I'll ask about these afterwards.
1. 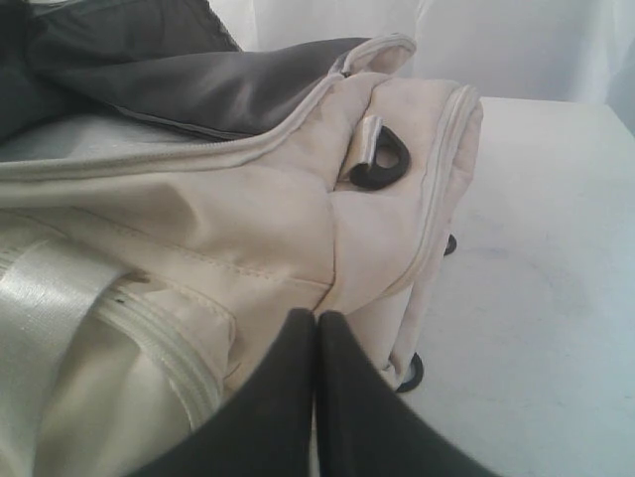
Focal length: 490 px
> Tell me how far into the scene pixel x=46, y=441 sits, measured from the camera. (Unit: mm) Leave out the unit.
170
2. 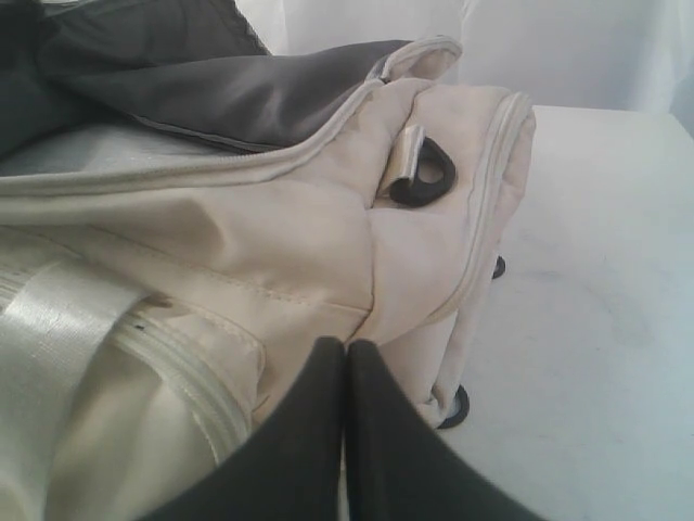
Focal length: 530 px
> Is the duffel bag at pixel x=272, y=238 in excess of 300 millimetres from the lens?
No
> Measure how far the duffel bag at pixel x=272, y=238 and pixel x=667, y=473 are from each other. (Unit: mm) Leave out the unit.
244
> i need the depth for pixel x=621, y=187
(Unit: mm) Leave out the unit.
511
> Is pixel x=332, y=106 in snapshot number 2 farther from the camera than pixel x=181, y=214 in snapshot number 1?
Yes
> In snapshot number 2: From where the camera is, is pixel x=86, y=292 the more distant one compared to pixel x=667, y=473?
No
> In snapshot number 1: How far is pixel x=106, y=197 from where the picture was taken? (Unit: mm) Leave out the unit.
182
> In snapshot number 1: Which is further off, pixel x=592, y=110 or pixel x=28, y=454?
pixel x=592, y=110
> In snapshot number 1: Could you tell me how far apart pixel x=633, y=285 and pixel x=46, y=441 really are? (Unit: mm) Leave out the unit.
388
